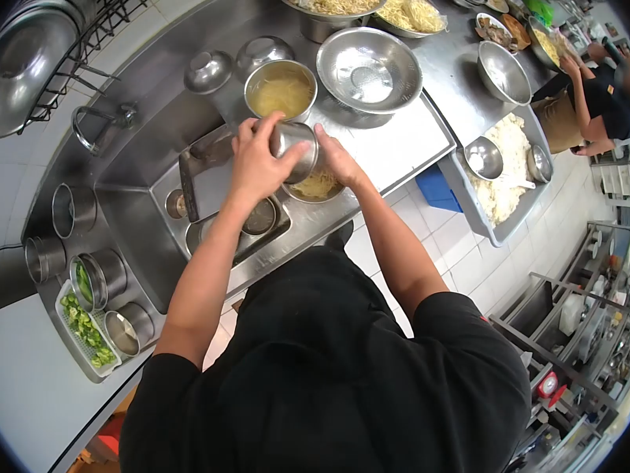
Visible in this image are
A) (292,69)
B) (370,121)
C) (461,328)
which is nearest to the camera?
(461,328)

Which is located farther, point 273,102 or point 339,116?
point 339,116

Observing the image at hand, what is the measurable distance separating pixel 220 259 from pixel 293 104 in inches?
15.36

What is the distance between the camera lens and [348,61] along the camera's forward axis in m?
0.513

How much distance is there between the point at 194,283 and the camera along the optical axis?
1.032ft

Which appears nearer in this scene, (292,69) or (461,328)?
(461,328)

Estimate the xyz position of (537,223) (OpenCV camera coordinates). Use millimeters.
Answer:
(1989, -89, 1471)

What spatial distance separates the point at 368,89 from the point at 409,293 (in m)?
0.503

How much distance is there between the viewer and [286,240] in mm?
591

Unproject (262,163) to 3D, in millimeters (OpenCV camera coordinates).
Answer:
(-77, -106, 334)

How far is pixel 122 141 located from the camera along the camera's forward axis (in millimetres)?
538

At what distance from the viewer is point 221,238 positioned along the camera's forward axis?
1.097 feet

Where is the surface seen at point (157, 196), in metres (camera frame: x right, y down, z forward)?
(-0.688, -0.171, 0.890)

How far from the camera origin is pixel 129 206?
0.852 meters

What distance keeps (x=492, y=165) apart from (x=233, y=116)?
2.778ft

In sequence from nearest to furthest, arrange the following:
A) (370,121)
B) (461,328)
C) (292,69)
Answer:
1. (461,328)
2. (292,69)
3. (370,121)

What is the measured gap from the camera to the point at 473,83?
0.540 meters

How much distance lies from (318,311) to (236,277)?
37.7cm

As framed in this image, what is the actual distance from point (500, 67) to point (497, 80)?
0.054 meters

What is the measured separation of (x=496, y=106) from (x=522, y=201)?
0.436 metres

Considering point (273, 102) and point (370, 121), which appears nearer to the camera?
point (273, 102)

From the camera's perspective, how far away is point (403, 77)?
50.4 cm

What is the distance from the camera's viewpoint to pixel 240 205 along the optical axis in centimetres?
33.6
